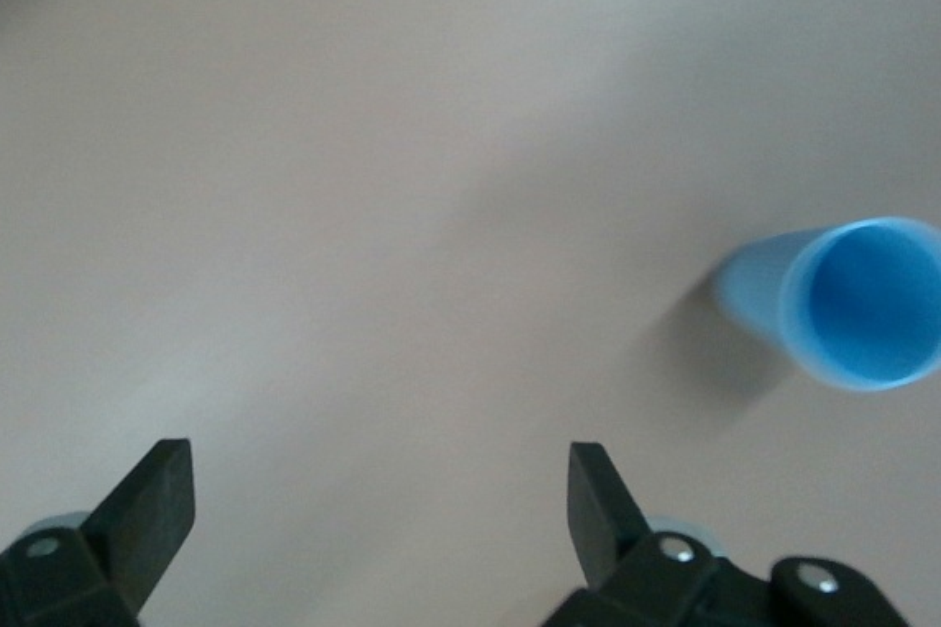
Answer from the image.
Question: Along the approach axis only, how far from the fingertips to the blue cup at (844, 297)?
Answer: Roughly 0.204 metres.

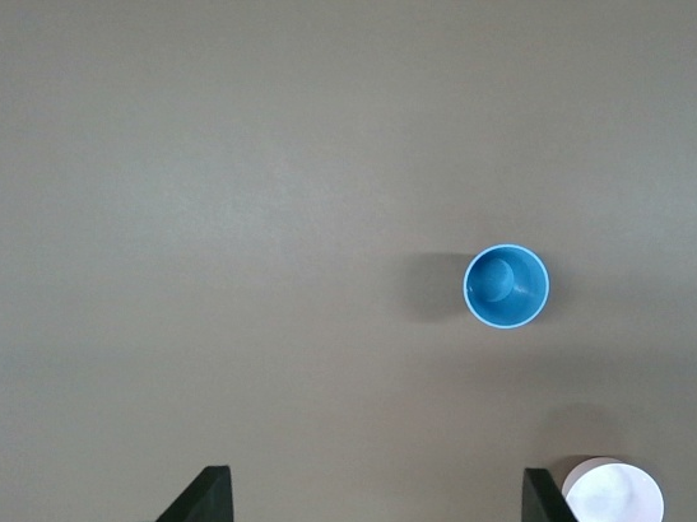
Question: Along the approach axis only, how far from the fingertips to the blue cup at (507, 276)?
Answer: Roughly 0.415 metres.

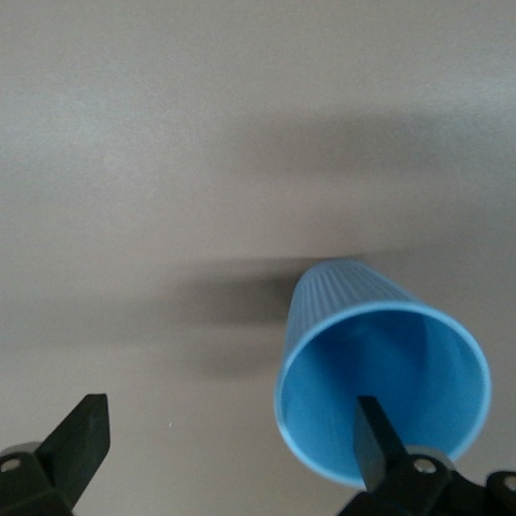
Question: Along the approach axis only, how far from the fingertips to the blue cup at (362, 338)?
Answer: Roughly 0.094 metres.

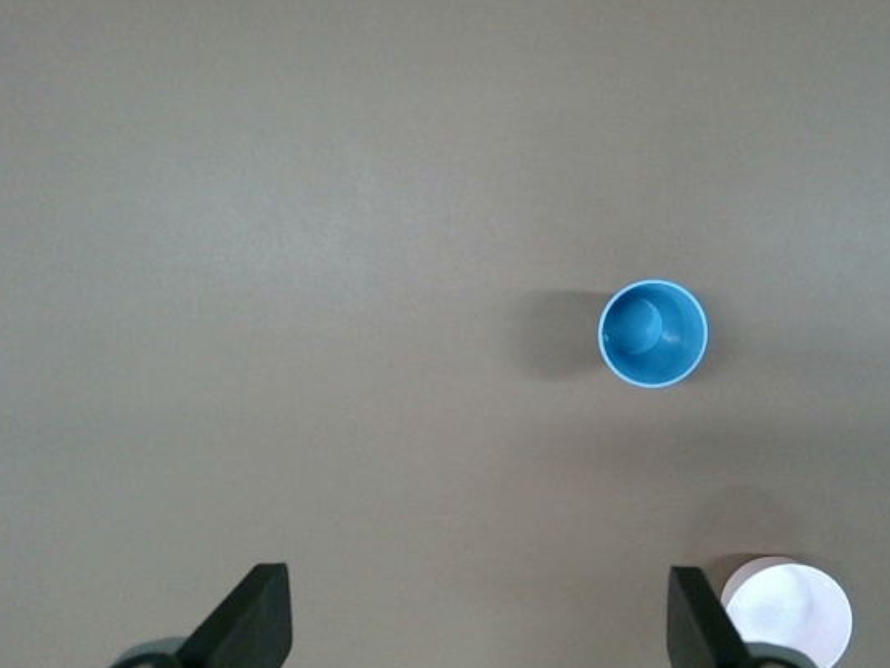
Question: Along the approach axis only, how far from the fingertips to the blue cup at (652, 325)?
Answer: Roughly 0.426 metres.

